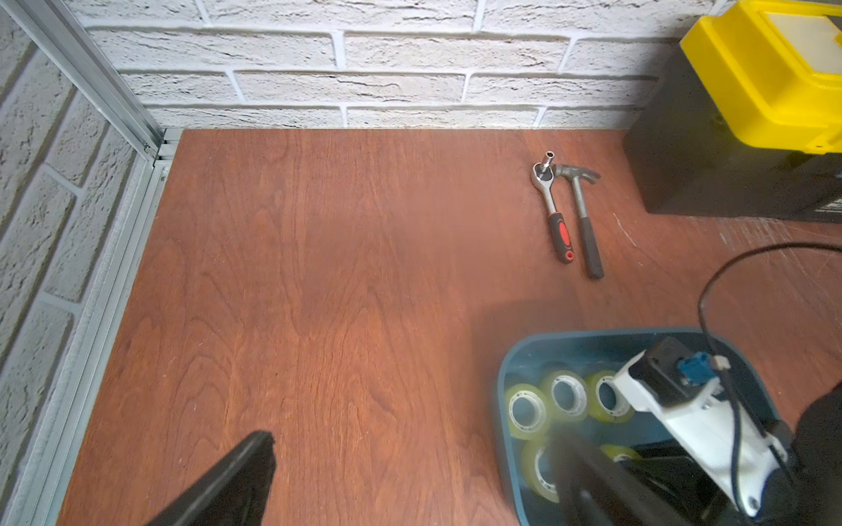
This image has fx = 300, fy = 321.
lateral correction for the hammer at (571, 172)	right 22.7 centimeters
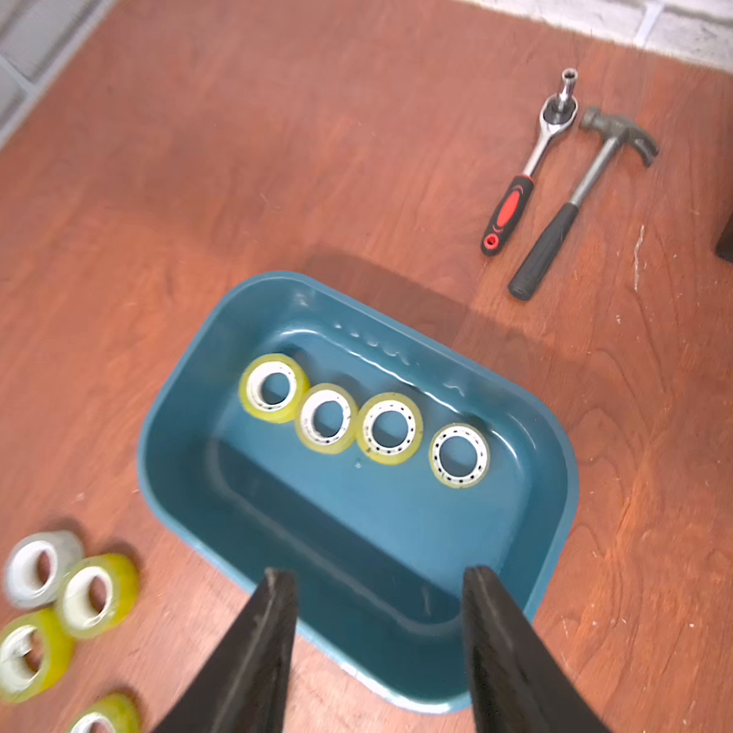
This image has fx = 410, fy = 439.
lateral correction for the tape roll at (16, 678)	left 25.4 centimeters
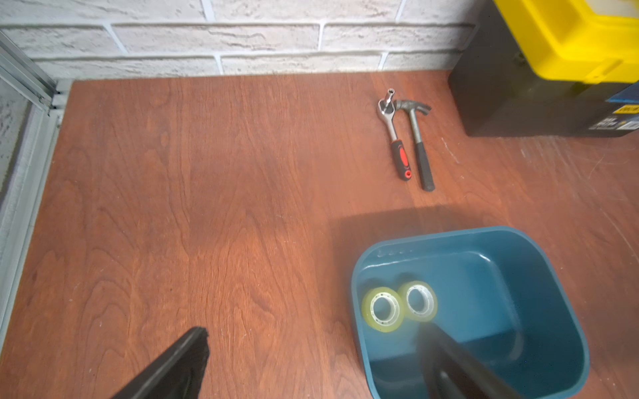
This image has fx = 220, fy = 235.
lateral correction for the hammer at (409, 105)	right 17.0 centimeters
